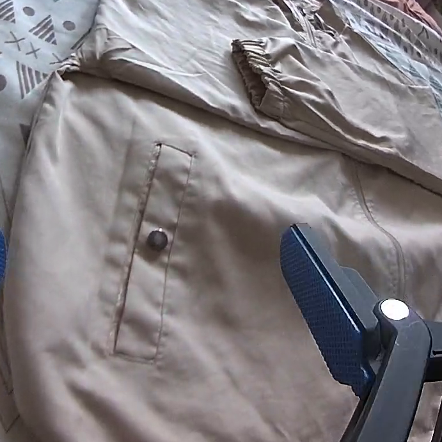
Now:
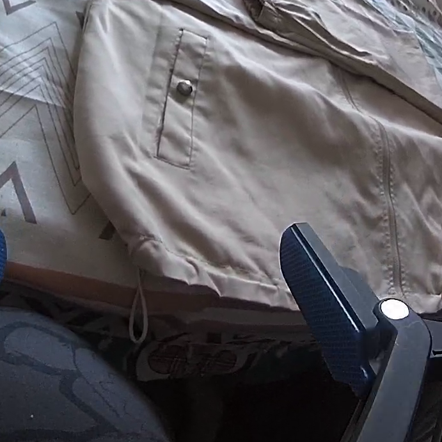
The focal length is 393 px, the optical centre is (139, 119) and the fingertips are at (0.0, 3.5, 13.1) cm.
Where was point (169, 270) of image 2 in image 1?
out of view
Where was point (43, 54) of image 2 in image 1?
out of view
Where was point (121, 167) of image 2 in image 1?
[63, 389]
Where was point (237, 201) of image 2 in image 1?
[214, 393]
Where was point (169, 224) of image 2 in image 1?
out of view
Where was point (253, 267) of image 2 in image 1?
out of view
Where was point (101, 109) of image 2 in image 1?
[38, 309]
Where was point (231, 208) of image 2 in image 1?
[205, 408]
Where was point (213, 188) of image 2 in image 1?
[184, 385]
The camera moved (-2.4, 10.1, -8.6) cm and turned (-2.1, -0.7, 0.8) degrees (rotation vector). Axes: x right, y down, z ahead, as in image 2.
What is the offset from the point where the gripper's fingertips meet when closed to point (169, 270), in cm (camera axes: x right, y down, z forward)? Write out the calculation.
Match in image 1: out of view, so can't triangulate
Depth ≈ 22.0 cm
Right of the camera ≈ 1.8 cm
Down from the camera ≈ 8.9 cm
Offset = (right, down, depth) − fingertips = (1.8, 8.9, 22.0) − (0.0, 3.5, 13.1) = (1.8, 5.4, 8.9) cm
Would the fingertips close on that exact spot? no
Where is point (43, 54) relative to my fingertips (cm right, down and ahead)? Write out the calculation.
Match in image 1: out of view, so can't triangulate
Depth ≈ 33.2 cm
Right of the camera ≈ -8.4 cm
Down from the camera ≈ -5.8 cm
Offset = (right, down, depth) − fingertips = (-8.4, -5.8, 33.2) − (0.0, 3.5, 13.1) = (-8.4, -9.3, 20.1) cm
Would the fingertips close on that exact spot? no
